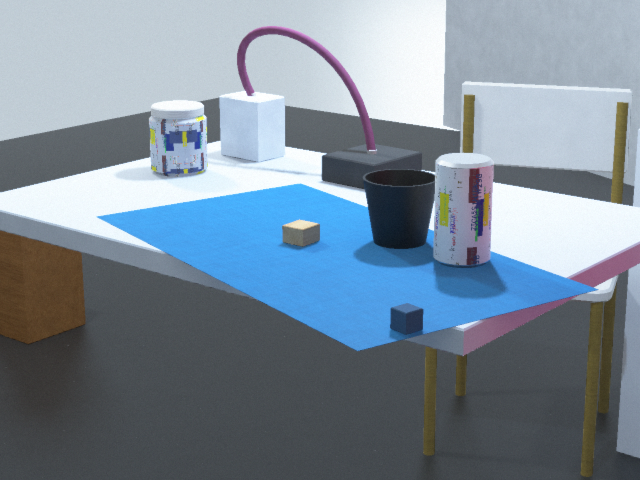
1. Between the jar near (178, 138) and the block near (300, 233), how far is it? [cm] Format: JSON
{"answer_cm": 41}
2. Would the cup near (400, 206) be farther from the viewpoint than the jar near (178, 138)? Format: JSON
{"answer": false}
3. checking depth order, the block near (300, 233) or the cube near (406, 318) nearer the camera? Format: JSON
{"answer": "cube"}
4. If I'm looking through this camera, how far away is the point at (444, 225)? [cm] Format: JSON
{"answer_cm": 145}
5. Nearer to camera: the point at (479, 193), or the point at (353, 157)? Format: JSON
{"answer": "point at (479, 193)"}
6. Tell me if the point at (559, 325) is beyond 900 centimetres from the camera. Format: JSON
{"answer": false}
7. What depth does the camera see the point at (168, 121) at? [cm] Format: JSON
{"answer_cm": 187}
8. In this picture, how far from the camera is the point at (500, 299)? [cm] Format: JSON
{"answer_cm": 136}
